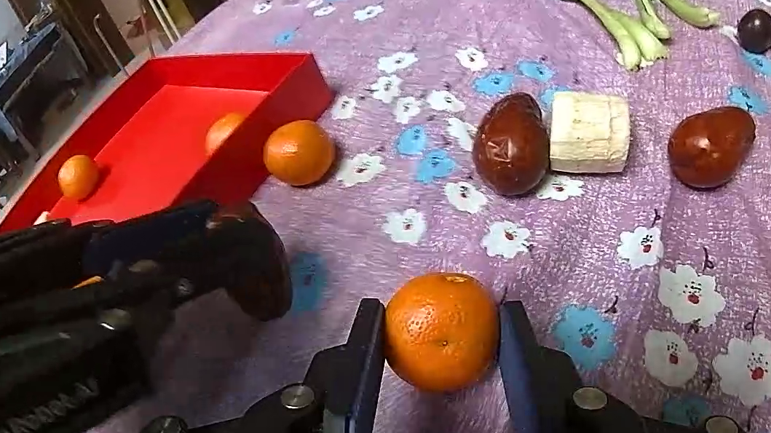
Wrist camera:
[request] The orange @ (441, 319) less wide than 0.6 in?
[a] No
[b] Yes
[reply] a
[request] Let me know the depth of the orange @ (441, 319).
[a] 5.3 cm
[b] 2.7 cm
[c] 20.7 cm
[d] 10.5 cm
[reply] d
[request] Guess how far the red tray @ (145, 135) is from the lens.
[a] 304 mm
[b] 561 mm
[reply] a
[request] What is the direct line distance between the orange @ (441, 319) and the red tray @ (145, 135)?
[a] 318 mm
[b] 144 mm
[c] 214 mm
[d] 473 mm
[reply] a
